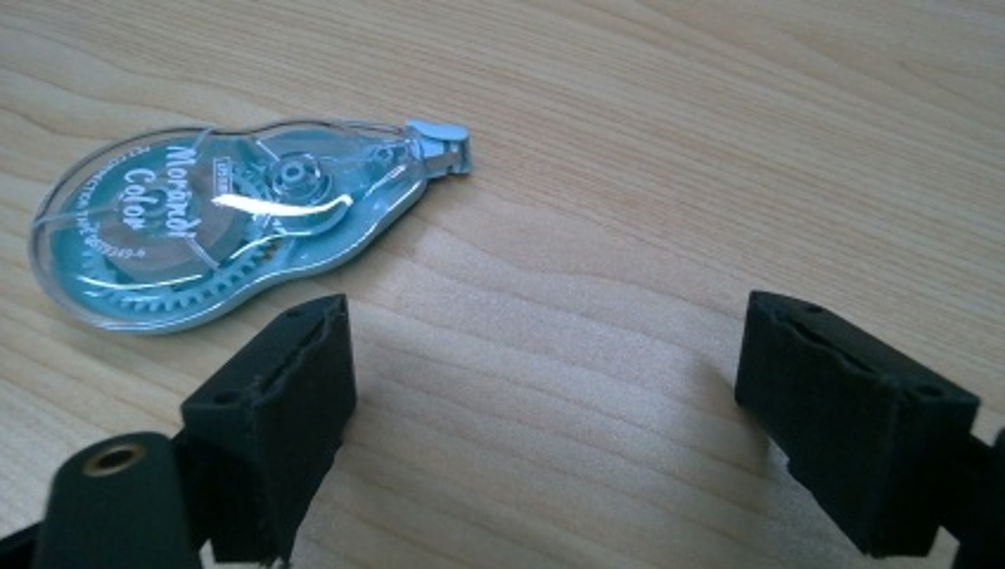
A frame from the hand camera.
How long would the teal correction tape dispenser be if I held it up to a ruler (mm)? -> 94 mm
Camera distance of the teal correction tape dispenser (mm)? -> 109 mm
